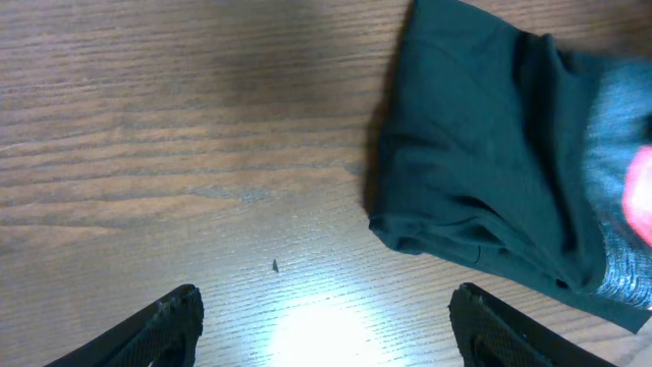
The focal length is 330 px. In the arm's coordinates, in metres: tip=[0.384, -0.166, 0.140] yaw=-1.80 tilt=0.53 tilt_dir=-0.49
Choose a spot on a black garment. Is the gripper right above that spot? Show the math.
Black garment: at (481, 204)
Spot straight below the gripper: (296, 241)
Offset right in the picture ≈ 0.135 m
Offset up in the picture ≈ 0.027 m
Picture right, in the arm's axes = (cos(yaw), sin(yaw)) = (cos(-1.80), sin(-1.80)) = (-0.227, -0.974)
Picture up, in the arm's axes = (-sin(yaw), cos(yaw)) = (0.974, -0.227)
Move = offset right × picture right + offset up × picture up = 0.135 × (-0.227, -0.974) + 0.027 × (0.974, -0.227) = (-0.004, -0.138) m
Target = tip + move = (0.384, -0.166) + (-0.004, -0.138) = (0.380, -0.304) m
Distance to move = √((-0.004)² + (-0.138)²) = 0.138 m
Lined up (within 0.02 m)? 0.138 ≥ 0.02, so no
